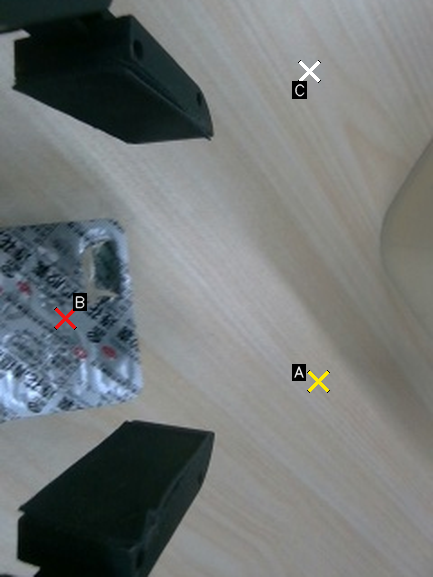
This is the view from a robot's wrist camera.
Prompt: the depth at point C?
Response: Close to 164 millimeters.

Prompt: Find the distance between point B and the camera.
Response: Point B sits about 115 millimeters away.

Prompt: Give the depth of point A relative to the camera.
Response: The depth is 193 millimeters.

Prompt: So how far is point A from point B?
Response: Looks like 127 millimeters.

